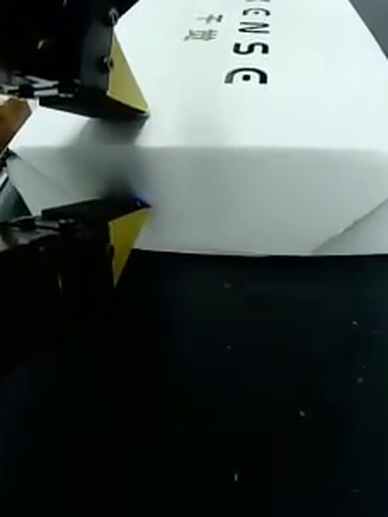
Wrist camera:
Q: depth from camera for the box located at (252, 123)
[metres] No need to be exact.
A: 0.10
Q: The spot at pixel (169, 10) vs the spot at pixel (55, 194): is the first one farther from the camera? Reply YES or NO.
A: YES
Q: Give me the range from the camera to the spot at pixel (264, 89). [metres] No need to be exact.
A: 0.11
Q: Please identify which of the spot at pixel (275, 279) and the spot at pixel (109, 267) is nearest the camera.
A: spot at pixel (109, 267)
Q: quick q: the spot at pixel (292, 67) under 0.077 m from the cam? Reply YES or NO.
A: NO
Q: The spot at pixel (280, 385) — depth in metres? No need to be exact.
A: 0.09
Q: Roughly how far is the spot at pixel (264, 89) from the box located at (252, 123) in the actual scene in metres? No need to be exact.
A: 0.02
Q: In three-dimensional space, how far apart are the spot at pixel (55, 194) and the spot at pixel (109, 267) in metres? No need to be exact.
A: 0.05
